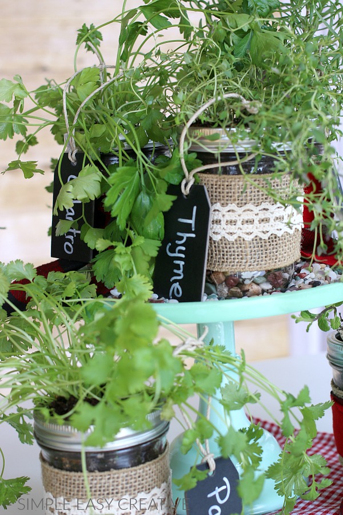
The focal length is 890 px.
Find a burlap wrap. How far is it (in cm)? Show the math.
Location: (256, 245)
Edges: (232, 175), (263, 269)
Size in pixels = sqrt((263 - 232)^2 + (269 - 175)^2) = 99 px
Physical size: about 7.3 cm
Distance from the camera = focal length * physical size / size in pixels = 890 * 7.3 / 99 = 65.6 cm
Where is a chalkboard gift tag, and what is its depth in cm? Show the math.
Location: (184, 246)
Edges: (177, 300), (193, 185)
Size in pixels = sqrt((193 - 177)^2 + (300 - 185)^2) = 116 px
Physical size: about 8.4 cm
Distance from the camera = focal length * physical size / size in pixels = 890 * 8.4 / 116 = 64.4 cm
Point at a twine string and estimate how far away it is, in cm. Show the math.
Location: (192, 347)
Edges: (191, 338), (210, 472)
Size in pixels = sqrt((210 - 191)^2 + (472 - 338)^2) = 135 px
Physical size: about 9.1 cm
Distance from the camera = focal length * physical size / size in pixels = 890 * 9.1 / 135 = 60.0 cm
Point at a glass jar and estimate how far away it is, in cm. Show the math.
Location: (246, 218)
Edges: (225, 131), (263, 292)
Size in pixels = sqrt((263 - 225)^2 + (292 - 131)^2) = 165 px
Physical size: about 12.2 cm
Distance from the camera = focal length * physical size / size in pixels = 890 * 12.2 / 165 = 65.8 cm
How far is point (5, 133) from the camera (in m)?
0.719
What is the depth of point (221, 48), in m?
0.679
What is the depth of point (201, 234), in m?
0.637
